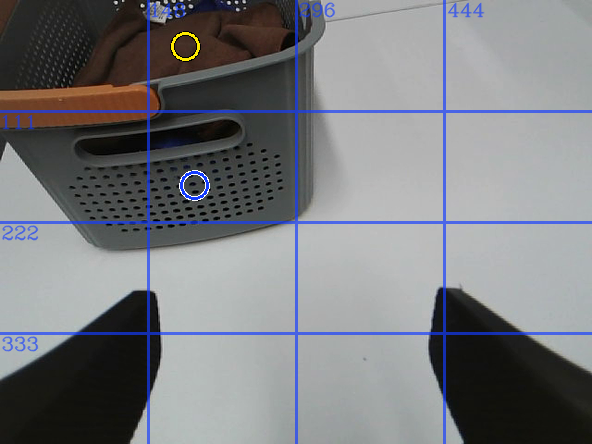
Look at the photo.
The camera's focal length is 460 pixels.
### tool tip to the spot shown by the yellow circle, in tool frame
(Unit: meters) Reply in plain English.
Move the gripper 0.095 metres left, 0.056 metres up and 0.346 metres forward.

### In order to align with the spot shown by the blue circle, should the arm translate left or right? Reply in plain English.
Hmm, left.

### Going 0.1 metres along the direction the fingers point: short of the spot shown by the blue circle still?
yes

